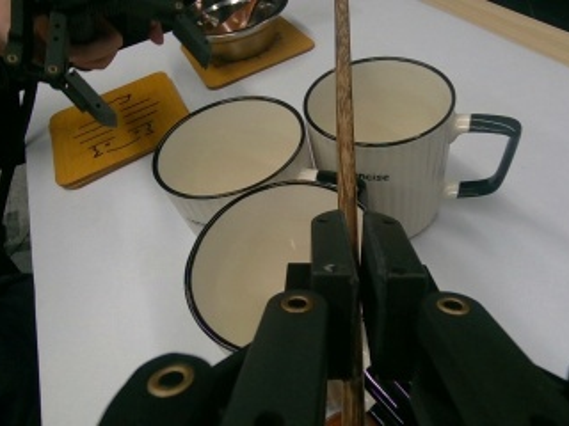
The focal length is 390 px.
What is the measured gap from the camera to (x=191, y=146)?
25.0 centimetres

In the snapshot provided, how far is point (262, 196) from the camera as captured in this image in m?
0.19

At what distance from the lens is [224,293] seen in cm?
19.4

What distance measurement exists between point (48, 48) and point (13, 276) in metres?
0.31

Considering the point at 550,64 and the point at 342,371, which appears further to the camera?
the point at 550,64

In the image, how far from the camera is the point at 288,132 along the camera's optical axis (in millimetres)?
244

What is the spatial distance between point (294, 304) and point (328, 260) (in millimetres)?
13

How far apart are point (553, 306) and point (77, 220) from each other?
1.220 feet

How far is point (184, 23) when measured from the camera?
0.32m

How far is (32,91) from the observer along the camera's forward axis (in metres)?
0.44

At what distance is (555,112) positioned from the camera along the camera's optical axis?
1.026ft

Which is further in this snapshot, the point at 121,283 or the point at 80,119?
the point at 80,119

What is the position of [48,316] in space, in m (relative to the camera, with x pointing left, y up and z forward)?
(0.171, -0.076, 0.294)

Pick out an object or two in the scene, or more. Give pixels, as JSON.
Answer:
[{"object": "stick", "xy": [344, 125]}, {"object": "handled mug", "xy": [383, 134]}]

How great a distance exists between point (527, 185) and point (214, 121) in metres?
0.23

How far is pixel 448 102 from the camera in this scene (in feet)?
0.69

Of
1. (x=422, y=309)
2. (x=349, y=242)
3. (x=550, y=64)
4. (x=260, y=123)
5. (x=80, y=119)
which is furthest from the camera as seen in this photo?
(x=80, y=119)

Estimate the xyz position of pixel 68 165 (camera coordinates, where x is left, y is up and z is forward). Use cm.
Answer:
(21.1, 4.6, 39.7)
